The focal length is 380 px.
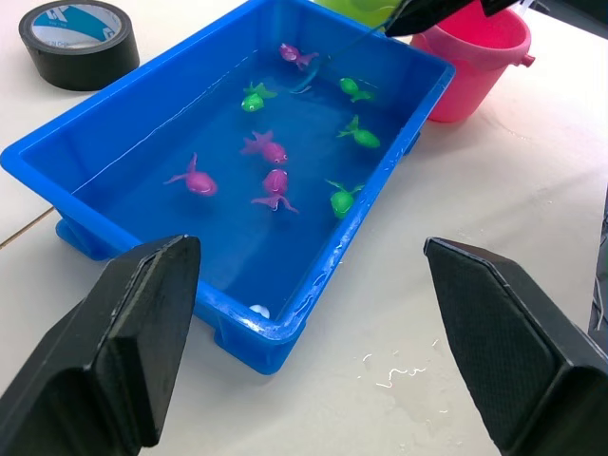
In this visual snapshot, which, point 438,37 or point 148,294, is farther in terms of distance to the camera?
point 438,37

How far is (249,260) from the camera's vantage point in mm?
260

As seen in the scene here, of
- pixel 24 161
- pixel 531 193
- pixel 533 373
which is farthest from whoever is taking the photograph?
pixel 531 193

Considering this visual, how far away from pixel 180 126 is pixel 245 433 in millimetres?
234

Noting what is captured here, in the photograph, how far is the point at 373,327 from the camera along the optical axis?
26.5 cm

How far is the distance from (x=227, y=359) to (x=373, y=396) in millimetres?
97

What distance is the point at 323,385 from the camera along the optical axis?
0.782 ft

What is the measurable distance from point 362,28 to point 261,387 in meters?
0.312

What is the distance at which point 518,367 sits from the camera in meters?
0.062

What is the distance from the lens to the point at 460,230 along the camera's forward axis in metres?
0.335

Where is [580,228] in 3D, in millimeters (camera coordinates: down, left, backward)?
(4, -277, -362)

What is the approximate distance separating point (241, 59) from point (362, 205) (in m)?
0.220

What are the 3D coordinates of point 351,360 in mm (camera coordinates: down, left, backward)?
(91, -35, -250)

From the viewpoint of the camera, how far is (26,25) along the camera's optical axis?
1.121 feet

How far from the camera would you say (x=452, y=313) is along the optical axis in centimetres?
8.5

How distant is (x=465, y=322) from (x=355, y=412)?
0.181 metres

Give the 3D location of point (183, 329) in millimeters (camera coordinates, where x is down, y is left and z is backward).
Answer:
(23, 26, -84)

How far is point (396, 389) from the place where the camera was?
244 millimetres

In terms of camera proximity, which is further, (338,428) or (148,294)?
(338,428)

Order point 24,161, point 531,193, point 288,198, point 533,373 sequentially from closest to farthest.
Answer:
point 533,373, point 24,161, point 288,198, point 531,193

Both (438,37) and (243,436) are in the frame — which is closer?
(243,436)

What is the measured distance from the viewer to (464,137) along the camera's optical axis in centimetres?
40.6
